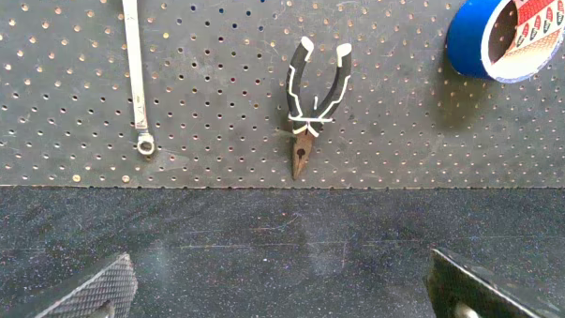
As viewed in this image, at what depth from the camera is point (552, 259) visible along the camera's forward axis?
33.3 centimetres

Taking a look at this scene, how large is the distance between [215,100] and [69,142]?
16.1 cm

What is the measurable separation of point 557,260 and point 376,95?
0.858 ft

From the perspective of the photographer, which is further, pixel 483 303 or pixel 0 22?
pixel 0 22

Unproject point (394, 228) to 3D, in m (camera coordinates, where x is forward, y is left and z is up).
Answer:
(0.345, -0.126, -0.078)

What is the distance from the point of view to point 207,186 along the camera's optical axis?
364 millimetres

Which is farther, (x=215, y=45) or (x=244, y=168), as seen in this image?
(x=244, y=168)

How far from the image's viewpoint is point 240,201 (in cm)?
35.3

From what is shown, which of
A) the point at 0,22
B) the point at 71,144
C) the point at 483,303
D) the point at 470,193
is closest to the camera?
the point at 483,303

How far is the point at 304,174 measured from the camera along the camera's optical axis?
1.245 feet

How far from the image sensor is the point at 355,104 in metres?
0.350

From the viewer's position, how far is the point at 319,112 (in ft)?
1.048

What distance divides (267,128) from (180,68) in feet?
0.365

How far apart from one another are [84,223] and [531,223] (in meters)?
0.513

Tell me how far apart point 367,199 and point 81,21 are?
1.175 ft

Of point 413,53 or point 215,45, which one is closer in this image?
point 215,45

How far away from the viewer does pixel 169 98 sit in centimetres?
31.2

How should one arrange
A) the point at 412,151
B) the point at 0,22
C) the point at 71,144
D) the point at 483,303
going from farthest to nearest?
the point at 412,151 → the point at 71,144 → the point at 0,22 → the point at 483,303

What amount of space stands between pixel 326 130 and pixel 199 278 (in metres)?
0.208

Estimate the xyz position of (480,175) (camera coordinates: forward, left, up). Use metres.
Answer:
(0.428, -0.274, -0.023)

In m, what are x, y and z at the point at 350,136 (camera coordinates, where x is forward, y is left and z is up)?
(0.367, -0.082, 0.027)

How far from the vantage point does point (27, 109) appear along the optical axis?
0.956 ft

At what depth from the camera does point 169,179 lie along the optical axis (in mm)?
352
